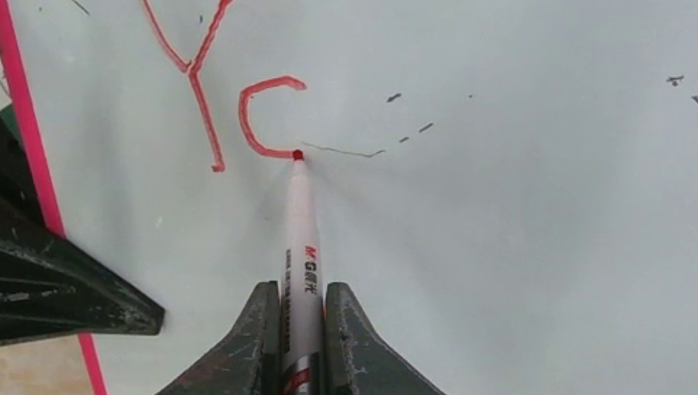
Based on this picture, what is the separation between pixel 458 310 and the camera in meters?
0.224

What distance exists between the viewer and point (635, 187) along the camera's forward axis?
7.43 inches

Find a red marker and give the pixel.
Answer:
[299, 220]

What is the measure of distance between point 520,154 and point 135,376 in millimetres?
186

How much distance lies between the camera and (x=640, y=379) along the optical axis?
0.242m

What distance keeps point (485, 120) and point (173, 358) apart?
0.160 m

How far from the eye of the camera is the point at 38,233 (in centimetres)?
20.5

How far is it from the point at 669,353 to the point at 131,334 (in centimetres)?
20.6

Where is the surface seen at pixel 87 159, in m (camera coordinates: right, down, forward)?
(-0.082, -0.012, 0.194)

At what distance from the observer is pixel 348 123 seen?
18.1 cm

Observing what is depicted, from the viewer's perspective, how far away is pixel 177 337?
24.6cm

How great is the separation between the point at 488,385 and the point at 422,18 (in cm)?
15.5

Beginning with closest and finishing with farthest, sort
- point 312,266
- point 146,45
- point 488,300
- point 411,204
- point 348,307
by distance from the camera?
point 348,307
point 312,266
point 146,45
point 411,204
point 488,300

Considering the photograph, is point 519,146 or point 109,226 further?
point 109,226

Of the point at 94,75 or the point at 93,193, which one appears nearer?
the point at 94,75

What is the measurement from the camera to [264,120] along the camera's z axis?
182 millimetres

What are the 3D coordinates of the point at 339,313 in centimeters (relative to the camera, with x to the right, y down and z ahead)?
(-0.2, 2.1, 11.1)

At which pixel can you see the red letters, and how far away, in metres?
(194, 74), 0.174 metres

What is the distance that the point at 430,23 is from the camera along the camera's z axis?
162mm
